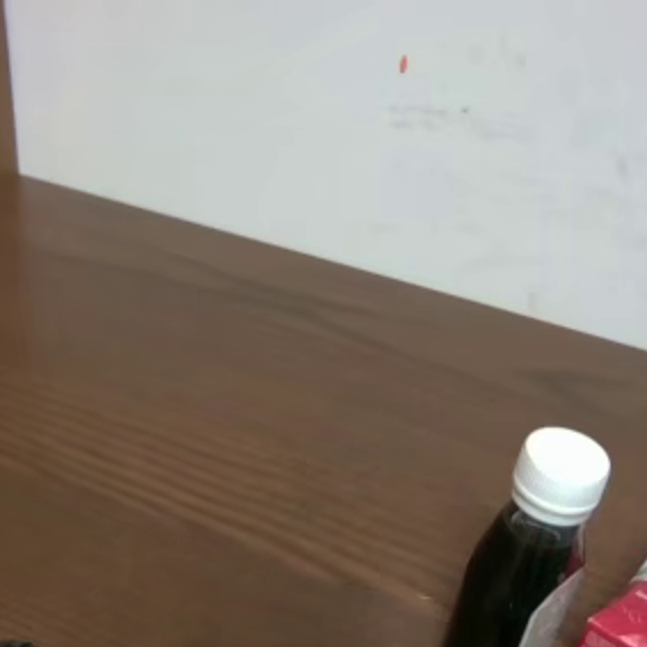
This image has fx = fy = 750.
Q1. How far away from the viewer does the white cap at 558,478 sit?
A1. 24 cm

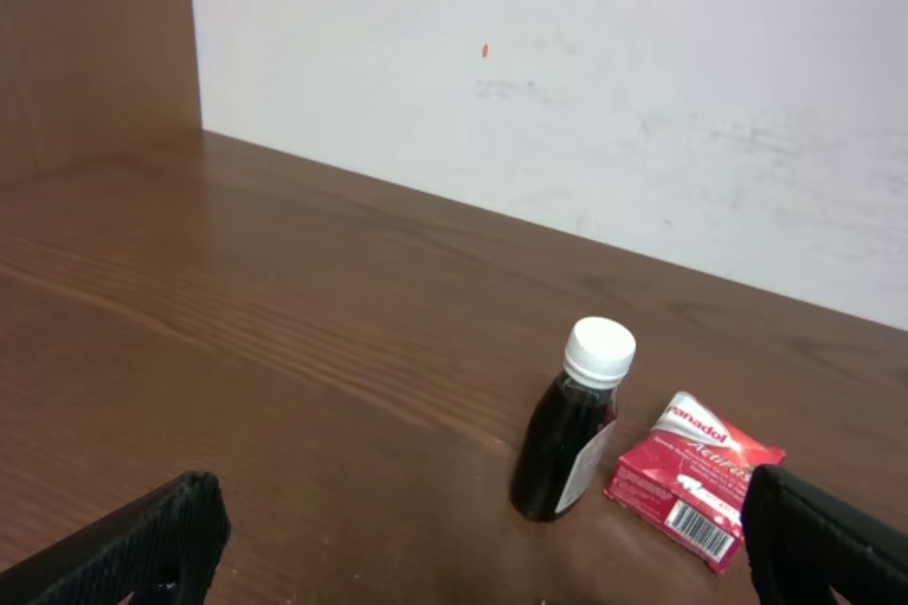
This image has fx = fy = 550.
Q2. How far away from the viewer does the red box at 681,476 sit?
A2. 29 cm

